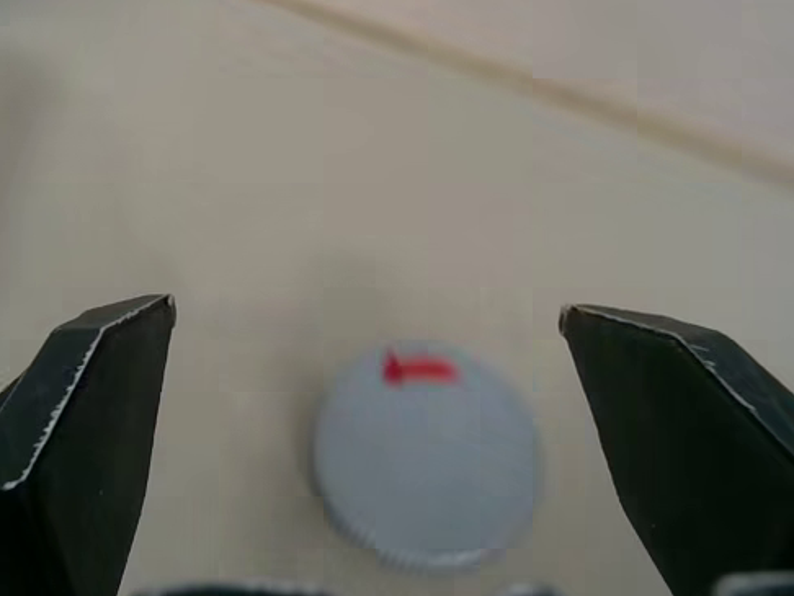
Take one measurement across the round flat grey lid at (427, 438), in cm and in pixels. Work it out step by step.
Actual span ≈ 5.4 cm
Opposite edges: (427, 343), (427, 567)
Span in pixels = 567 − 343 = 224 px
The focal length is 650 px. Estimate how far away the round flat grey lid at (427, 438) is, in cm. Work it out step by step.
Depth = focal length × actual span ÷ span in pixels = 650 × 5.4 ÷ 224 = 15.7 cm
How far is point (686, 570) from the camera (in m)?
0.07
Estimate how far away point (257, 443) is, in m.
0.15
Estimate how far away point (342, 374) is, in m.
0.16
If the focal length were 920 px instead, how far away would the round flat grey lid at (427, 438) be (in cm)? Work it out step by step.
Depth = focal length × actual span ÷ span in pixels = 920 × 5.4 ÷ 224 = 22.2 cm
